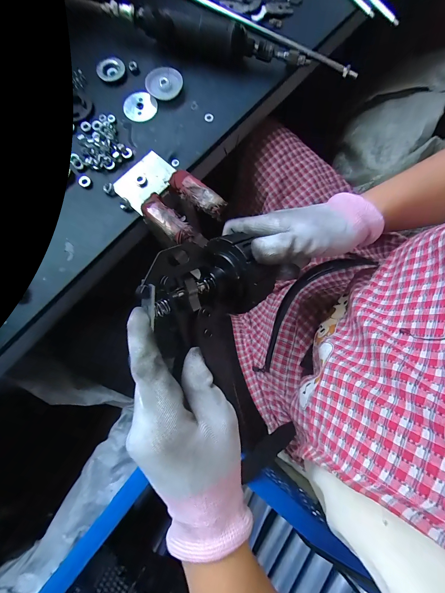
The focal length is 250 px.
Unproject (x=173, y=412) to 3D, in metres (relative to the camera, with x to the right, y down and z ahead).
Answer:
(-0.029, 0.070, 0.148)

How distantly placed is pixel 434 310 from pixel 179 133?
35.0 centimetres

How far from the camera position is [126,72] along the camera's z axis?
1.171 feet

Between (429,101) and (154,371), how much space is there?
0.643 meters

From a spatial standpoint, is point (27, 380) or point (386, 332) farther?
point (27, 380)

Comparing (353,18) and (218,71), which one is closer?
(218,71)

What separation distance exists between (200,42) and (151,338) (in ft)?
1.383

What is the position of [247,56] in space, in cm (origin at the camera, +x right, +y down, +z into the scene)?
(3.6, -34.2, 35.2)

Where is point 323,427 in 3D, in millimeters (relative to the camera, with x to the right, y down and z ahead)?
(73, 94, 178)

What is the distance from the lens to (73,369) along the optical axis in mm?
352

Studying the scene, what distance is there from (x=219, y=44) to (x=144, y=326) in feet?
1.345

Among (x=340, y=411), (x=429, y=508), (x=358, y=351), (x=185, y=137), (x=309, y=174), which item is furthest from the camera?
(x=309, y=174)

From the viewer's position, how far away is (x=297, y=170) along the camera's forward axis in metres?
0.390

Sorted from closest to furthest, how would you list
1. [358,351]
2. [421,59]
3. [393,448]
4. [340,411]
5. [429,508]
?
[429,508] → [393,448] → [340,411] → [358,351] → [421,59]

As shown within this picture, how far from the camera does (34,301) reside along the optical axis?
0.292m

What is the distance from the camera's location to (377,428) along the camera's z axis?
0.144 metres

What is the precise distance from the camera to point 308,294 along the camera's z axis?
0.322m

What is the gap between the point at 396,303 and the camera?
7.54 inches

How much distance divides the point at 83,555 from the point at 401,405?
42.8 centimetres

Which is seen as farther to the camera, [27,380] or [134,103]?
[27,380]

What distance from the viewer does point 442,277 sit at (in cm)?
16.4

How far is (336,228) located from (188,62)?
35.5 cm

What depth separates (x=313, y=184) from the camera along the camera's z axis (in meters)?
0.385
